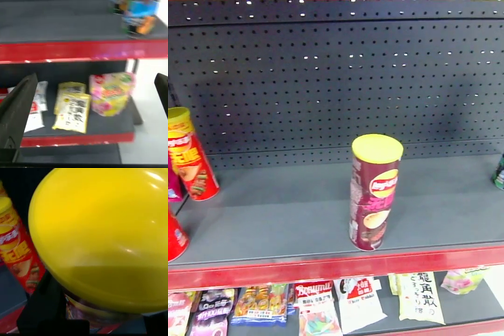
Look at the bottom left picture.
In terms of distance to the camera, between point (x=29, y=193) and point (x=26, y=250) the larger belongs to point (x=29, y=193).
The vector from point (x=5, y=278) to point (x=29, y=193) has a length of 0.291 metres.
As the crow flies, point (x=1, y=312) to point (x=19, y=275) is 0.101 metres.
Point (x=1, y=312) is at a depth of 0.332 metres.
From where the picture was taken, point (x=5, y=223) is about 0.252 metres away.
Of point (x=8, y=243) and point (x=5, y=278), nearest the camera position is point (x=8, y=243).
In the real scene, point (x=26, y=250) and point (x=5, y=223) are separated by 0.063 metres, point to point.
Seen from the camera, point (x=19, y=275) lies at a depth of 0.312 metres.
